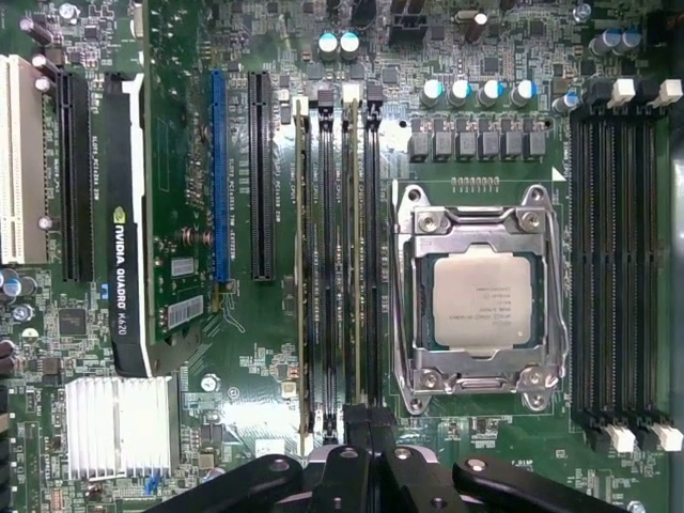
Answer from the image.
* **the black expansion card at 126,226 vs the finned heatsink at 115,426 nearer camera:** The black expansion card
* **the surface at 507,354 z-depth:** 185 mm
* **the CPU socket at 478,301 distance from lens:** 185 mm
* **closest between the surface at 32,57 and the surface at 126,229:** The surface at 126,229
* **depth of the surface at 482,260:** 185 mm
